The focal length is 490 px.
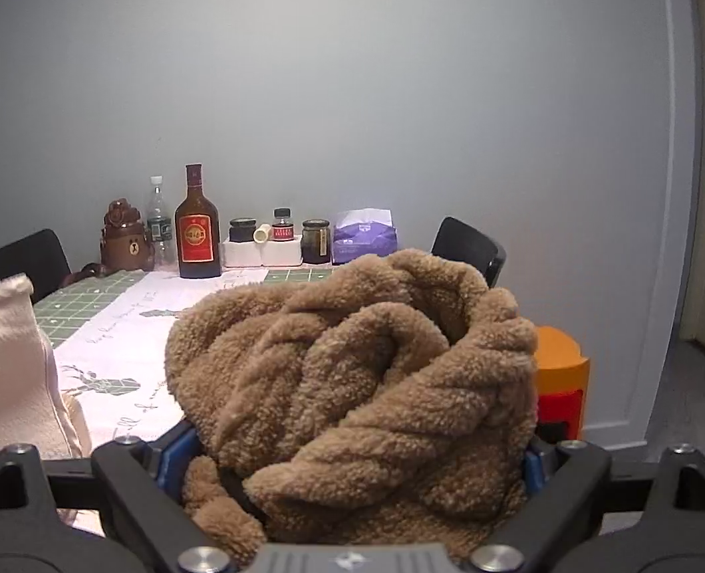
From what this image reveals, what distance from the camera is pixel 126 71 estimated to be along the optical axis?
3.589 ft

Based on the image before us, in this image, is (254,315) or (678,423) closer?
(254,315)

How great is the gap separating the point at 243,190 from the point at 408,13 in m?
0.597

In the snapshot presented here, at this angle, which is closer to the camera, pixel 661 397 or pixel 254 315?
pixel 254 315

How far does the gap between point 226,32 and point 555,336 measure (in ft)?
3.596

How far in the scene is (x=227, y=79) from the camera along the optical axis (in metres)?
1.114

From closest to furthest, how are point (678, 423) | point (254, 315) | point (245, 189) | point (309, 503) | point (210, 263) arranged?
point (309, 503) → point (254, 315) → point (210, 263) → point (245, 189) → point (678, 423)

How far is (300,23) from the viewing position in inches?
42.54

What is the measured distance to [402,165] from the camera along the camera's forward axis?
1.185 meters

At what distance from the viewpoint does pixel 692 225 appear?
2.300m

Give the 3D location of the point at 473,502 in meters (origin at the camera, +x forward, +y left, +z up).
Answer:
(0.094, -0.025, -0.044)

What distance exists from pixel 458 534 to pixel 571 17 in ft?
4.452

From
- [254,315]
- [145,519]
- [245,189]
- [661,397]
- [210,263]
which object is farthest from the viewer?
[661,397]

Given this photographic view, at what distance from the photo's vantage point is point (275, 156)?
117.1 centimetres

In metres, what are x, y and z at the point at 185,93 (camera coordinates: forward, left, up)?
(1.120, 0.411, 0.478)

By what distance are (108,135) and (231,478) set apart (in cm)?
127.6

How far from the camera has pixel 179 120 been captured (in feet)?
3.732

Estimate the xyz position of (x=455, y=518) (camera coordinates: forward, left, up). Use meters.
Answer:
(0.095, -0.022, -0.049)

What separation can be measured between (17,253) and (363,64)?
911 mm

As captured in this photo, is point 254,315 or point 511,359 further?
point 254,315

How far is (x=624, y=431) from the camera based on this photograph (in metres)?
1.430

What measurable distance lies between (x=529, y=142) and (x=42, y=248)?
121.9 centimetres

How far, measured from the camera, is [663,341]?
4.376 feet
